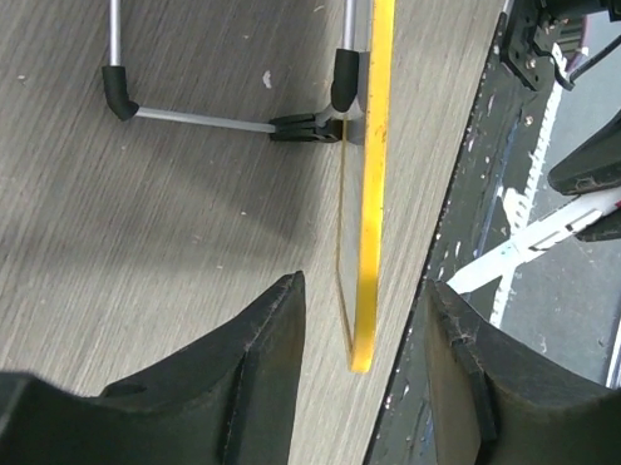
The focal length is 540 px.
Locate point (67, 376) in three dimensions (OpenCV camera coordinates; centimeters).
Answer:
(-11.8, 7.0, 28.0)

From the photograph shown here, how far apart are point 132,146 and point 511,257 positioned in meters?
0.204

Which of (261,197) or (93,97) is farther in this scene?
(261,197)

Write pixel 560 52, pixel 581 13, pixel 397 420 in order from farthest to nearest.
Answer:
pixel 560 52
pixel 581 13
pixel 397 420

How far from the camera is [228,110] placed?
0.321 m

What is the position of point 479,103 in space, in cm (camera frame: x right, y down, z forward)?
(15.2, -11.6, 46.9)

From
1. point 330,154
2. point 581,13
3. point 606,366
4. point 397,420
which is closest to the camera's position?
point 330,154

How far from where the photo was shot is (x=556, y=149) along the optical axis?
1.826 feet

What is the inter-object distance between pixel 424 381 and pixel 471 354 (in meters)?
0.385

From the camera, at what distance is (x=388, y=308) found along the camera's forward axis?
0.418 m

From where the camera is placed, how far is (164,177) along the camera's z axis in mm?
301

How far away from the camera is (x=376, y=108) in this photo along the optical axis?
0.135 m

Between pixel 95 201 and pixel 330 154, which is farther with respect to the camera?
pixel 330 154

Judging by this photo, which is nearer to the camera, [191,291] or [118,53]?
[118,53]

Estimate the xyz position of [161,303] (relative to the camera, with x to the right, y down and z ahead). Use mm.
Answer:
(-80, 39, 306)

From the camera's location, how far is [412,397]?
44.2 centimetres

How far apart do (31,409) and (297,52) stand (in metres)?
0.335

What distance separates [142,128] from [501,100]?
0.339 meters

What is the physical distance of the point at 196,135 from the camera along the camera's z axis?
309mm

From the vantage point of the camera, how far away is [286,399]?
119mm

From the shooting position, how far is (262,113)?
0.334 m

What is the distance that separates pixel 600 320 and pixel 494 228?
28.3cm

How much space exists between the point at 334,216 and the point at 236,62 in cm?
12.0
